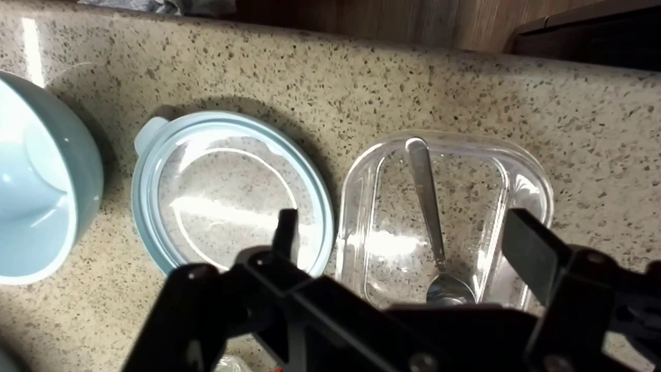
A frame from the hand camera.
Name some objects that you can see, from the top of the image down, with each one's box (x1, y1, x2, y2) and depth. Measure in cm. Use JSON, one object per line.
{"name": "light blue bowl", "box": [0, 71, 104, 285], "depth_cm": 36.6}
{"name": "clear blue-rimmed lid", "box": [132, 111, 334, 276], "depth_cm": 33.6}
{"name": "clear glass container", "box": [336, 131, 553, 308], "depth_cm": 32.6}
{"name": "metal spoon", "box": [405, 137, 475, 306], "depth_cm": 30.6}

